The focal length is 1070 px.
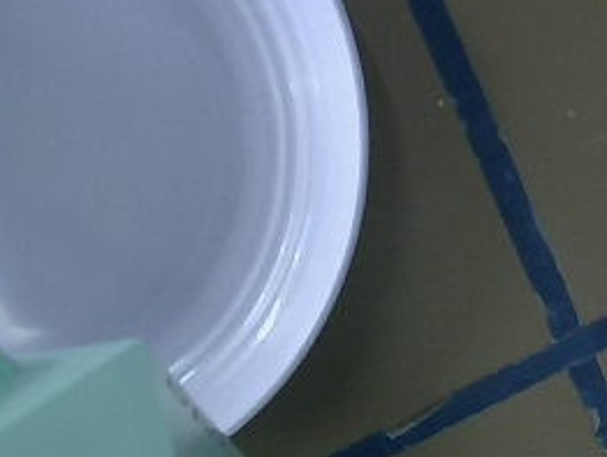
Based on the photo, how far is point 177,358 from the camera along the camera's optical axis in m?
0.319

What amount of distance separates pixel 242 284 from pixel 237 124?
0.047 m

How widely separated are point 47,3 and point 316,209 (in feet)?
0.319

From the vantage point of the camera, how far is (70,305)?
0.317 metres

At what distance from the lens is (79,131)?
0.314 m

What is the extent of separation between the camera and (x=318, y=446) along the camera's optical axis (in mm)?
337

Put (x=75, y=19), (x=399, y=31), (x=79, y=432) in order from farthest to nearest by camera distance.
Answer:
(x=399, y=31) → (x=75, y=19) → (x=79, y=432)

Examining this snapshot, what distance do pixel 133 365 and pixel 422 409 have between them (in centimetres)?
18.0

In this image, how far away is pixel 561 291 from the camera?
1.137 feet

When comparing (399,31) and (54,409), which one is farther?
(399,31)

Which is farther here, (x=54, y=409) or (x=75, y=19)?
(x=75, y=19)

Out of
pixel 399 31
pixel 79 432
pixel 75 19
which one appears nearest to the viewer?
pixel 79 432

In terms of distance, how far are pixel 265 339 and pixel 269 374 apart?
11 mm

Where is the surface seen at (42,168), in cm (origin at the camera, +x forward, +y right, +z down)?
(31.3, -7.6, -1.8)

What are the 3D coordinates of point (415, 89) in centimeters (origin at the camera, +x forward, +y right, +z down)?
(33.4, 3.3, -4.1)

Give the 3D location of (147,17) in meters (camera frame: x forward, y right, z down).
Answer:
(0.315, -0.045, -0.061)

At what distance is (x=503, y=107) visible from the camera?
339 millimetres

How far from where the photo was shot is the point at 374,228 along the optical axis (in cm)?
33.5

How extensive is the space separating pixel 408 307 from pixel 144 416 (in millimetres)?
183

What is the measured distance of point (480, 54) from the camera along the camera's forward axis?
1.105 ft

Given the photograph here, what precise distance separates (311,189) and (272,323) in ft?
0.133

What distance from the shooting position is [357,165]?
308mm

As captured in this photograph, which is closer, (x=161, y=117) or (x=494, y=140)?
(x=161, y=117)
